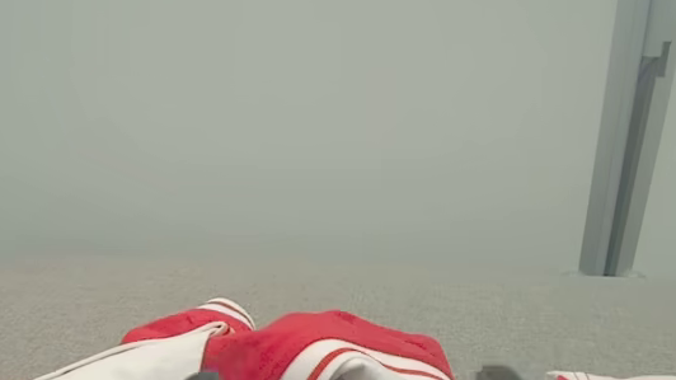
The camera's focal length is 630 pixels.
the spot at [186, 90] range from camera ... 80.8 cm
